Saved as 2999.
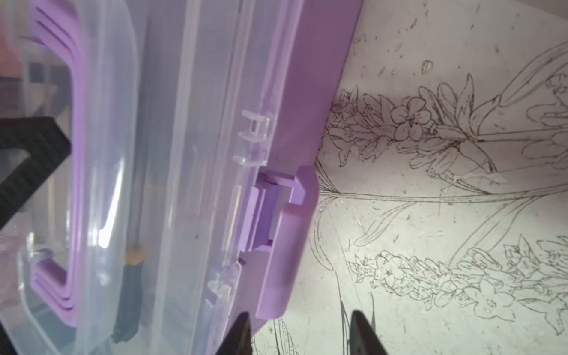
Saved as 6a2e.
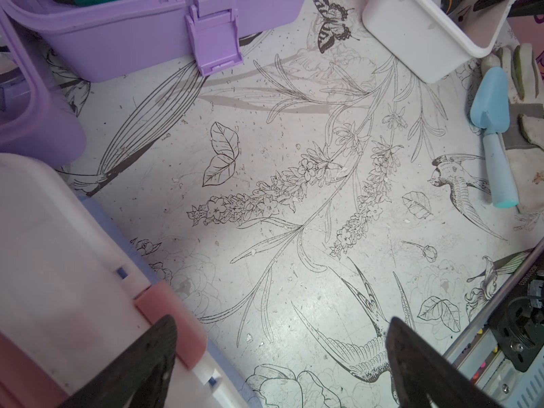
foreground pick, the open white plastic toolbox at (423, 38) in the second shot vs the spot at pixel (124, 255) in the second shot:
spot at pixel (124, 255) in the second shot
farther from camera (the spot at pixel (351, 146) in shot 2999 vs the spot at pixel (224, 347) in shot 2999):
spot at pixel (351, 146) in shot 2999
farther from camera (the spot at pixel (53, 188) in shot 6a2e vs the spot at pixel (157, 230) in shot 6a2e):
spot at pixel (157, 230) in shot 6a2e
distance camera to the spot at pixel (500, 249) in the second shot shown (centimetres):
31
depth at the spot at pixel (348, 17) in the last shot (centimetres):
30
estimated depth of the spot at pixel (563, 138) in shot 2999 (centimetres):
12
